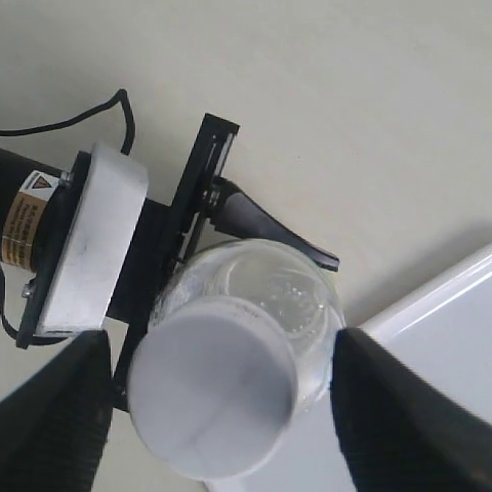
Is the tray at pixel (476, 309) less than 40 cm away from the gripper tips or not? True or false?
true
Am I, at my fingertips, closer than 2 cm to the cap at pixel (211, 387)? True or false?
true
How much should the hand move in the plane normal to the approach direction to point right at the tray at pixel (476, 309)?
right 16.1 cm; down 8.5 cm
